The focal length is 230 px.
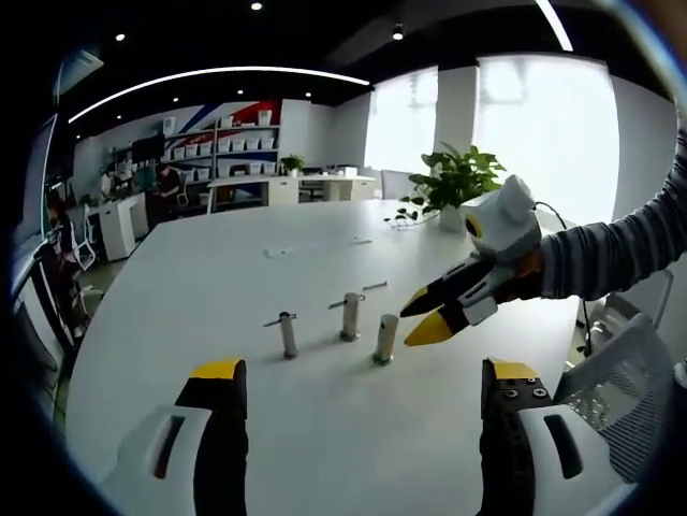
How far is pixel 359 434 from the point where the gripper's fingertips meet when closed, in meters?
0.116

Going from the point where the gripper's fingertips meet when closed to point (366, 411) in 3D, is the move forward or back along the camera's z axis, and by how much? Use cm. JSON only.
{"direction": "forward", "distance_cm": 7.9}

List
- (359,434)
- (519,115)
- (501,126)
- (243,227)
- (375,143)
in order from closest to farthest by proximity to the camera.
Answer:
(359,434), (243,227), (519,115), (501,126), (375,143)

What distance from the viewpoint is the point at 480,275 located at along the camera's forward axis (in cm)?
23.0

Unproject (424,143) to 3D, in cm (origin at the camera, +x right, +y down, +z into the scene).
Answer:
(98.8, -179.4, 296.9)

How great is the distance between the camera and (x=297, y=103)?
434.7cm

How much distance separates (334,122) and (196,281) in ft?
19.076

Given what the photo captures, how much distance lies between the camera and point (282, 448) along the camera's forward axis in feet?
0.474

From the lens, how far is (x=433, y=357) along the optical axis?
10.61 inches

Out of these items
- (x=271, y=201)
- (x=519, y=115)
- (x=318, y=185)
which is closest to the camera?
(x=519, y=115)

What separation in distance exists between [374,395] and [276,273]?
31.3 centimetres

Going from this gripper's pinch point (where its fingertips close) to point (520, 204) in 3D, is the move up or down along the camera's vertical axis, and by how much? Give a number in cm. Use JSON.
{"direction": "up", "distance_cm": 11.2}

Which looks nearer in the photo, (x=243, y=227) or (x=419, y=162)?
(x=243, y=227)

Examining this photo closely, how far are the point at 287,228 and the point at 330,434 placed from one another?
654 millimetres

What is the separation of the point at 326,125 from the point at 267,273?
5683mm

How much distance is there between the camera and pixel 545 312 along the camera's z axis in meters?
0.363

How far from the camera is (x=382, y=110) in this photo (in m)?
3.569

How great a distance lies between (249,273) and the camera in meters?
0.429

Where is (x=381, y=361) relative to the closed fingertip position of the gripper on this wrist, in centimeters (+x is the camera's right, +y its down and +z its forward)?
(2.4, 6.1, 14.2)

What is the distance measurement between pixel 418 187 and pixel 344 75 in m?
3.839

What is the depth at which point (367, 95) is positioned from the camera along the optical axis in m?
3.768

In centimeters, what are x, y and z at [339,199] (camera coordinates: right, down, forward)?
(-30.3, -102.7, 354.8)

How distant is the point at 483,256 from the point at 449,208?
2.211 feet

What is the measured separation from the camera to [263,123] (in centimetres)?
403.2

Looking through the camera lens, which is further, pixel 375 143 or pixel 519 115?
pixel 375 143

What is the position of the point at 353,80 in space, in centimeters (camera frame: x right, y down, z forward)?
(-9.2, -337.9, 319.0)

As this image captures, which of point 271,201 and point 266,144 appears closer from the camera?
point 271,201
